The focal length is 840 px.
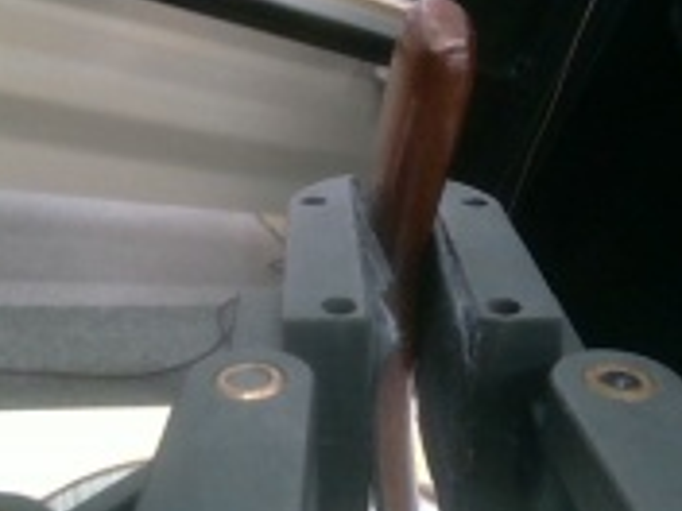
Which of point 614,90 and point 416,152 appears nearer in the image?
point 416,152

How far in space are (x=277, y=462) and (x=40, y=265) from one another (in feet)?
5.61

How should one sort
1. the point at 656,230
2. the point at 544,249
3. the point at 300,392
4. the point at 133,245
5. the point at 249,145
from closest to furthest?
1. the point at 300,392
2. the point at 656,230
3. the point at 544,249
4. the point at 249,145
5. the point at 133,245

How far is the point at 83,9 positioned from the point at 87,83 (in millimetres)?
130

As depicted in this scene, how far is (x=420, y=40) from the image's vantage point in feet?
0.28

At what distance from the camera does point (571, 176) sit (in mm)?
1488

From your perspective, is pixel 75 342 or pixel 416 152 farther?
pixel 75 342

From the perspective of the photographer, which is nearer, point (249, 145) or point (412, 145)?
point (412, 145)

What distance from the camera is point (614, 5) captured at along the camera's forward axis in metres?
1.32

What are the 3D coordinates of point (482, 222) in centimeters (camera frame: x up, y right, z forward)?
(0.4, 1.6, 9.7)

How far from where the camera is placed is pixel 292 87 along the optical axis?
1.65 m

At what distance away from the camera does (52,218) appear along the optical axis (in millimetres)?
1815

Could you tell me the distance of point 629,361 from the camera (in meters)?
0.07

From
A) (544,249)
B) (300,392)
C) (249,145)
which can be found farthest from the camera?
(249,145)

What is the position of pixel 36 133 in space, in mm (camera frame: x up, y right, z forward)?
(207, -515, 1393)

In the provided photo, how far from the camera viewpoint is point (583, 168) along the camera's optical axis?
4.846 feet

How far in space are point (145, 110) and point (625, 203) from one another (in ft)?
2.77

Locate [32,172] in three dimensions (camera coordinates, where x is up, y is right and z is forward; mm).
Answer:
(145, -534, 1429)

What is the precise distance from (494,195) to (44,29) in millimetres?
792

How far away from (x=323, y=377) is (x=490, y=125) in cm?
137.7

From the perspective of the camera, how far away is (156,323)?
5.612 feet

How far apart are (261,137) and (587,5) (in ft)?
2.21

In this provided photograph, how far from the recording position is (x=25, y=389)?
1377 mm
